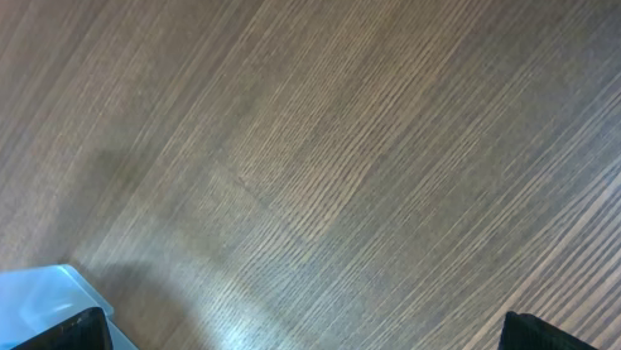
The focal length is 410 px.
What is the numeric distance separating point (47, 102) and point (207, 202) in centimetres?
18.6

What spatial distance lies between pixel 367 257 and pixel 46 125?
31.0 centimetres

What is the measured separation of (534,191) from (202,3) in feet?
0.904

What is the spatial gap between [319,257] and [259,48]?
0.160 meters

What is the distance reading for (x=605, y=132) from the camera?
0.240 metres

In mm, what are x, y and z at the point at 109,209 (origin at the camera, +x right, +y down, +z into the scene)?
(-172, 29, 350)

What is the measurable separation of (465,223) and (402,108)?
86 millimetres

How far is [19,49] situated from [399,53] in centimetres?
34.8

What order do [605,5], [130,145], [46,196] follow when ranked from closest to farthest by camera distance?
[605,5], [130,145], [46,196]

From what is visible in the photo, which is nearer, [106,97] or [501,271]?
[501,271]

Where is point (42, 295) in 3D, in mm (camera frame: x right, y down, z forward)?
(-202, 91, 308)

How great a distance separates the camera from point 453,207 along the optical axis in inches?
10.46

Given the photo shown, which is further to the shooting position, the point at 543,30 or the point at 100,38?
the point at 100,38

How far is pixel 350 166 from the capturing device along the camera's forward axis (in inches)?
11.28

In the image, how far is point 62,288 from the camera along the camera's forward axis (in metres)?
0.337

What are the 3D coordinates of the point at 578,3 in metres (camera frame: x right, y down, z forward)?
(0.162, -0.104, 0.244)

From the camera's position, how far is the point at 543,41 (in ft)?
0.820

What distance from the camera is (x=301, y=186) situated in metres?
0.297

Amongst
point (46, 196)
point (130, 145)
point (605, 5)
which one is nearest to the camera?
point (605, 5)

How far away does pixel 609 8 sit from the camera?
0.785 feet

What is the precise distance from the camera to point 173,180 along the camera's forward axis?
1.084ft

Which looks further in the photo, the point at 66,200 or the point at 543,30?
the point at 66,200

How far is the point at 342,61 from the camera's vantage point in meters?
0.288
